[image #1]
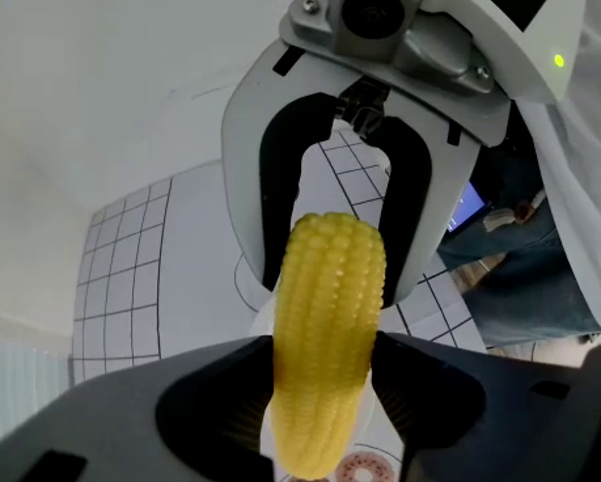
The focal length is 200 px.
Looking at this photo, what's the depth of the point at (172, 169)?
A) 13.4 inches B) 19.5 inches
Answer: A)
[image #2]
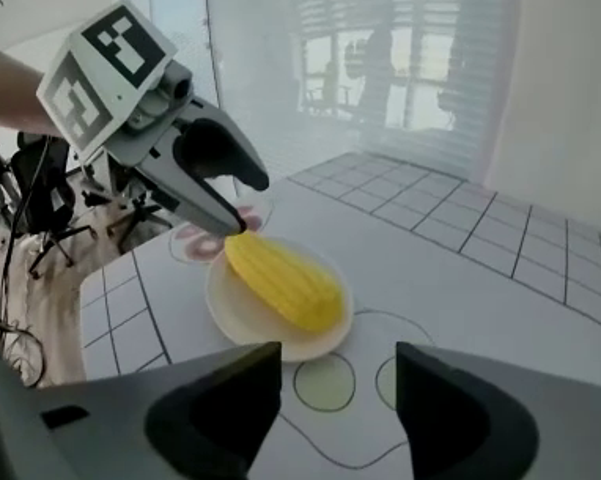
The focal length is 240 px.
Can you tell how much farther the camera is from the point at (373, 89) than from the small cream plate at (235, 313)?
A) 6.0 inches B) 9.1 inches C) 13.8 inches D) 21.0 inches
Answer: B)
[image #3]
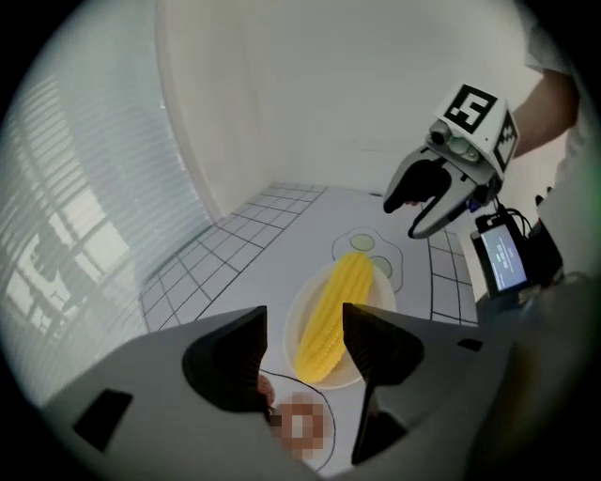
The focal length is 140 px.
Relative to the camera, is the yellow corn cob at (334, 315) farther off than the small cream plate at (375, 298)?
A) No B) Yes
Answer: A)
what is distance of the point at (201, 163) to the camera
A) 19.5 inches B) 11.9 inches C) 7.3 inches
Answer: B)
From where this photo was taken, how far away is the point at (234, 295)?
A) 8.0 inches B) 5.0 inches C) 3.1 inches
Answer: A)
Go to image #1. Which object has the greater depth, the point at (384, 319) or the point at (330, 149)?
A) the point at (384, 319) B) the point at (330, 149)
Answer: B)
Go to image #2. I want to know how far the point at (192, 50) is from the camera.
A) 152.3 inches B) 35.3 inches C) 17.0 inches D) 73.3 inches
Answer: B)
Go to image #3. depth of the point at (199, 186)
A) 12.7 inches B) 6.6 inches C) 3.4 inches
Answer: A)
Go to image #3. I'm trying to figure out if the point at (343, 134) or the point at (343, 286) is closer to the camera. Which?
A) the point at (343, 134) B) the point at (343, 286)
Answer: B)
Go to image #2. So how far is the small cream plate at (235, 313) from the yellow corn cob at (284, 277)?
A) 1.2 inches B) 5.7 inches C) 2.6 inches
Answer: C)
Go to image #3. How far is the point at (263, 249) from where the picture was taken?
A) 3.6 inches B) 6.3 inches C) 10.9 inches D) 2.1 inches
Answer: C)
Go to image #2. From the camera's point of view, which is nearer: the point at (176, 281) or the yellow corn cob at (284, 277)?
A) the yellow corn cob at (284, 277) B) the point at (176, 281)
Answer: A)
